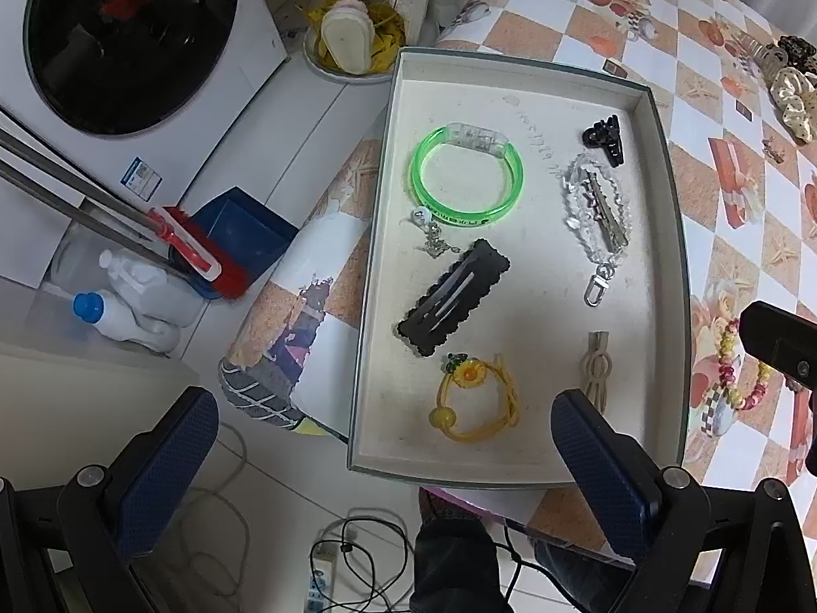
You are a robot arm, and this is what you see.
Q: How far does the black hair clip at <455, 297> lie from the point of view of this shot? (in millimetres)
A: 249 mm
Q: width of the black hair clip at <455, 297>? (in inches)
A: 1.1 in
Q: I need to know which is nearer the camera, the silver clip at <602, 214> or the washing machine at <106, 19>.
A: The silver clip
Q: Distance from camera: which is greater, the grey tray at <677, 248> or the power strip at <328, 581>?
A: The power strip
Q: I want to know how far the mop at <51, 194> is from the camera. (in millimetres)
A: 405 mm
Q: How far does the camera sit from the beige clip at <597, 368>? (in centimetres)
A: 23.2 cm
